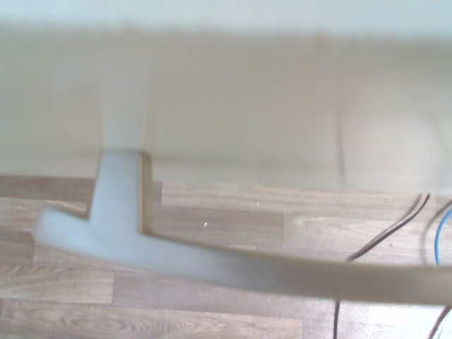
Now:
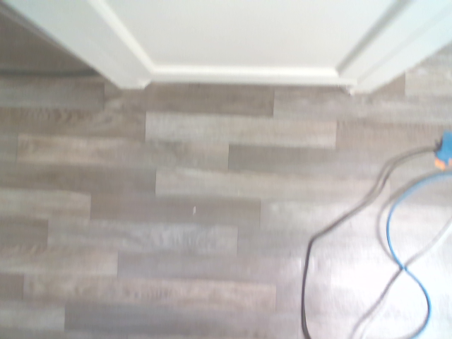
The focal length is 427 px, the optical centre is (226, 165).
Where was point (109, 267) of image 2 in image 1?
[102, 292]
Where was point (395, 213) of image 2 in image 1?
[443, 233]
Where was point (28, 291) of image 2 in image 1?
[7, 320]
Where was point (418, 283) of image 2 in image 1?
out of view
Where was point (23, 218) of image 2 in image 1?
[7, 232]
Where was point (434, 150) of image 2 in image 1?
out of view
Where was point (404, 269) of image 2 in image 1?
out of view
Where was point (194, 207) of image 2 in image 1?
[205, 222]
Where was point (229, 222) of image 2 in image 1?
[246, 240]
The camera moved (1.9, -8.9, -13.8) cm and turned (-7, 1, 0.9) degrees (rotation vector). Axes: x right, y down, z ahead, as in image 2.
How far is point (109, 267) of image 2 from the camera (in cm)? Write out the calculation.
Match in image 1: (102, 292)
Lens distortion: small
With the camera's turn undone = (102, 292) rotated by (7, -1, -0.9) degrees = (99, 239)
Parallax in y = 239 − 267 = -28 px
Pixels from centre = 239 − 165 = 74 px
Depth = (focal length × move down − pixels from centre × move ahead) ÷ parallax = (427 × (-8.9) − 74 × (-13.8)) ÷ (-28) = (-3800.3 − (-1021.2)) ÷ (-28) = -2779.1 ÷ (-28) = 99.3 cm
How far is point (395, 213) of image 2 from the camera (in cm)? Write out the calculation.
Match in image 1: (443, 233)
Lens distortion: small
With the camera's turn undone = (443, 233) rotated by (7, -1, -0.9) degrees = (432, 177)
Parallax in x = 432 − 395 = 37 px
Pixels from centre = 432 − 226 = 206 px
Depth = (focal length × move right − pixels from centre × move ahead) ÷ parallax = (427 × 1.9 − 206 × (-13.8)) ÷ 37 = (811.3 − (-2842.8)) ÷ 37 = 3654.1 ÷ 37 = 98.8 cm
